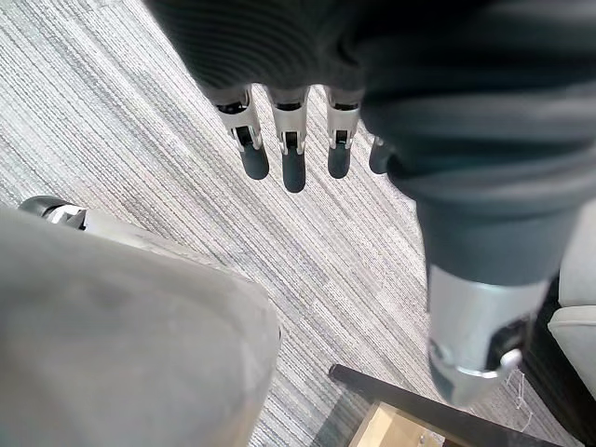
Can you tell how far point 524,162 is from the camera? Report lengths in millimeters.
Depth: 47 millimeters.
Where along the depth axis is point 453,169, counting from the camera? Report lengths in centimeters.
Around 5.3 centimeters.
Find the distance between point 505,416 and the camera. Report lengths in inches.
22.9 inches.
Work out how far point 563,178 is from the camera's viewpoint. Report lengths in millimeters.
That's 47 millimeters.
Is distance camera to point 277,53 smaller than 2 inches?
nope
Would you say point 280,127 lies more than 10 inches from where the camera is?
nope
